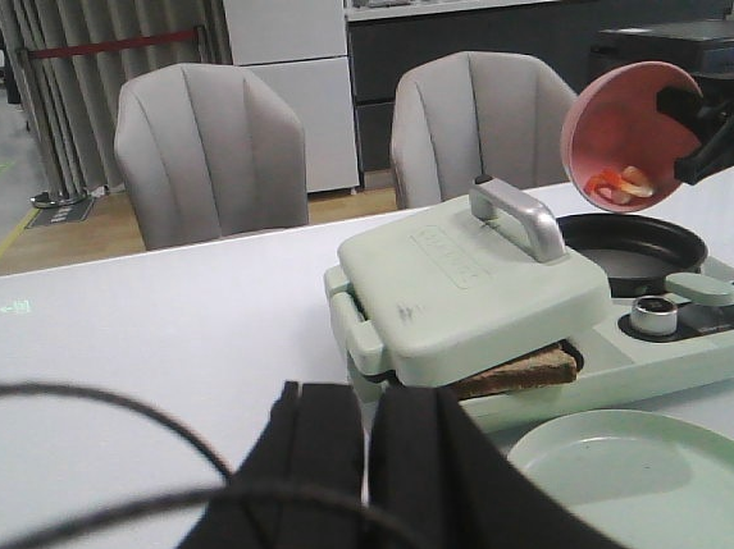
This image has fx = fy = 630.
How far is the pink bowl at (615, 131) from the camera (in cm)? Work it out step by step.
Real span ≈ 12.9 cm
Opposite edges: (628, 210), (632, 64)
Span in the image = √((632 - 628)² + (210 - 64)²) = 146 px
Depth = focal length × real span / span in the image = 630 × 12.9 / 146 = 55.7 cm
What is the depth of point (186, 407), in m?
0.560
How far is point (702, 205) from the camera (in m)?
0.901
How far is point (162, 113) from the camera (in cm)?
165.1
